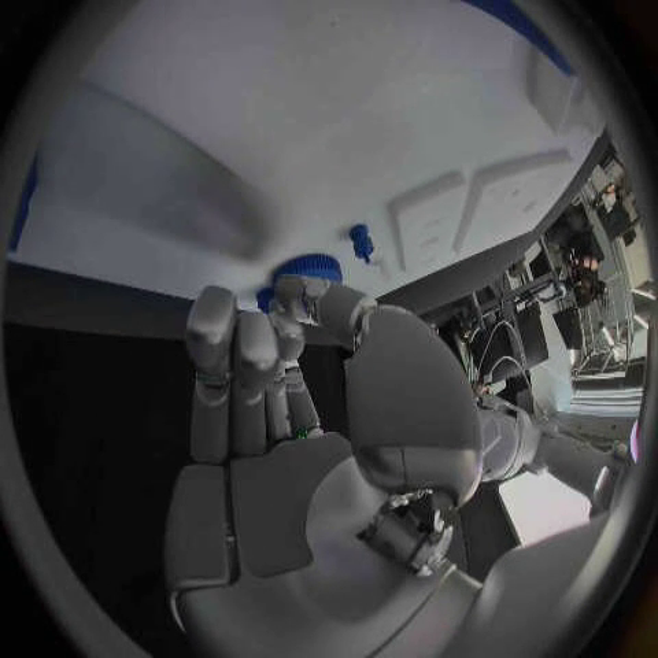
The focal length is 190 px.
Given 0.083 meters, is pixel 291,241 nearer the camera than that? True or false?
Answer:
False
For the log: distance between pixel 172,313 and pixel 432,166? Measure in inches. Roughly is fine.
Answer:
9 inches
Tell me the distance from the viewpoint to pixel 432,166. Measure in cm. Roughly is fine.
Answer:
8 centimeters
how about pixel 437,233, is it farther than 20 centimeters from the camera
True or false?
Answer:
False
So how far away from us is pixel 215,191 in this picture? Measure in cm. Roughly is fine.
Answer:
7 centimeters
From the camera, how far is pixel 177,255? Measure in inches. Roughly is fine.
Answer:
3 inches
